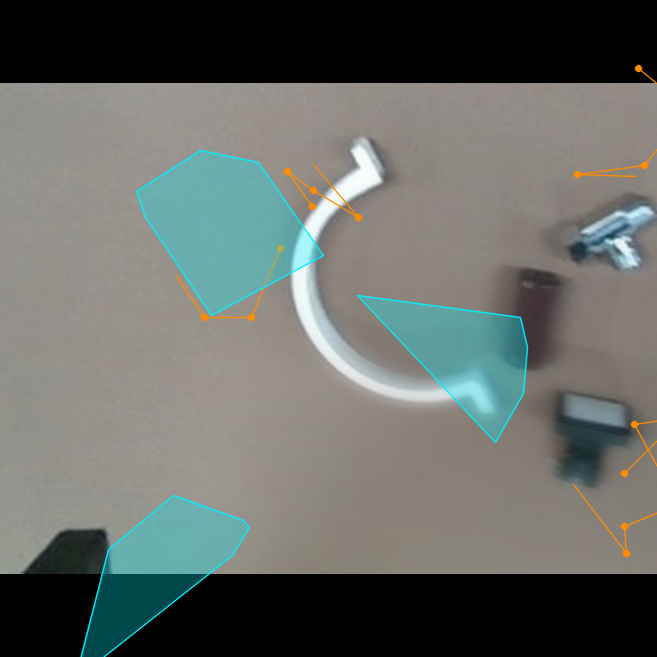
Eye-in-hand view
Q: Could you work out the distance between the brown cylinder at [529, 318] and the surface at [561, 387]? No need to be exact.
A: 66 mm
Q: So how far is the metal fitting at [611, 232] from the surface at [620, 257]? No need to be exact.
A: 18 mm
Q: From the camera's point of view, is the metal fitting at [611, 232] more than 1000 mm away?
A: nope
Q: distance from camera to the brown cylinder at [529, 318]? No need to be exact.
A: 607 mm
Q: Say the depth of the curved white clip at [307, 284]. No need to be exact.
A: 638 mm
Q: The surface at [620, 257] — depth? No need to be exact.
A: 585 mm
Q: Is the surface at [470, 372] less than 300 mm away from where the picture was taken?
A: nope
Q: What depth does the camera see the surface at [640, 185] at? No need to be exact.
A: 582 mm
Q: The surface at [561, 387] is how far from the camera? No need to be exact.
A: 643 mm
